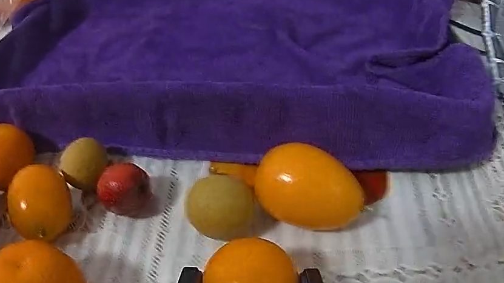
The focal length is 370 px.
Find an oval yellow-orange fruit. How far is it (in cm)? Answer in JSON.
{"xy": [302, 185], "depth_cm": 13.6}
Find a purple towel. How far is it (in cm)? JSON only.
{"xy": [207, 60], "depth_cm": 23.2}
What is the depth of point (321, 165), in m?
0.137
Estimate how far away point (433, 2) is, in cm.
21.4
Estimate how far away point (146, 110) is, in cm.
16.5
